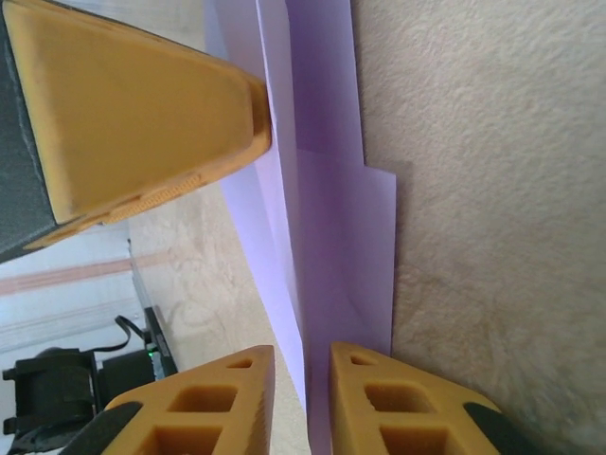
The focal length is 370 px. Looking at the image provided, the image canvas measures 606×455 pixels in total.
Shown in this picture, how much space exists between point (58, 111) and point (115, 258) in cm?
69.4

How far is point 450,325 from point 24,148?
0.272 ft

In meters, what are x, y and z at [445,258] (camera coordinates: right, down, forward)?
(0.027, 0.006, 0.070)

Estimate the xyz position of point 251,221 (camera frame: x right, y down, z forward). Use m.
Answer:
(-0.019, -0.001, 0.143)

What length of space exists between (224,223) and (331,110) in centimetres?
10.5

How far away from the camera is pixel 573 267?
0.05m

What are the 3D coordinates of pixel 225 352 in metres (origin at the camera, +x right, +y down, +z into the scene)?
(-0.043, 0.073, 0.214)

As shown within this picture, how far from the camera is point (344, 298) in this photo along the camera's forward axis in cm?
9.2

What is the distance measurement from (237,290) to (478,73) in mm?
144

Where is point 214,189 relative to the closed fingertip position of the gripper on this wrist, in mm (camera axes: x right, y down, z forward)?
(-44, -52, 92)

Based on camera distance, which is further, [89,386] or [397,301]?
[89,386]

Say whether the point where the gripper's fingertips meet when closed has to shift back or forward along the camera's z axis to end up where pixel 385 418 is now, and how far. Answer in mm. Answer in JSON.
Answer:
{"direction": "back", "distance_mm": 34}

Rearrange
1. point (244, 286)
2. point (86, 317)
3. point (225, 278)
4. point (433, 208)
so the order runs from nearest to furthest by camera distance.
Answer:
point (433, 208) → point (244, 286) → point (225, 278) → point (86, 317)

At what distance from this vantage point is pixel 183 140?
70 millimetres

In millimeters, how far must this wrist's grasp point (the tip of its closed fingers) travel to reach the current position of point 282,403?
69

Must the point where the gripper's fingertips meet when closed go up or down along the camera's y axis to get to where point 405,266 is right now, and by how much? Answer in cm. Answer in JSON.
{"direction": "up", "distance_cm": 2.5}

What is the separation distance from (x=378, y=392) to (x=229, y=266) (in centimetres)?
12.2

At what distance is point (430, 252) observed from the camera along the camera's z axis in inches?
2.86

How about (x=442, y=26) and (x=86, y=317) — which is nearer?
(x=442, y=26)

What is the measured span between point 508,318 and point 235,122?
0.06m

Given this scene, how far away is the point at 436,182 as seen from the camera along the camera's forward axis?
0.07 metres

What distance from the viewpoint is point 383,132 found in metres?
0.08

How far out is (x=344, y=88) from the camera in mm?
85

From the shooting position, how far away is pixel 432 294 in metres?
0.07

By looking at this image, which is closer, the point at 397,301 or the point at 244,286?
the point at 397,301

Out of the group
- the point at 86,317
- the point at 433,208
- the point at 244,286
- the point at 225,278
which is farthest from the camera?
the point at 86,317

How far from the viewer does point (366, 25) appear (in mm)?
78
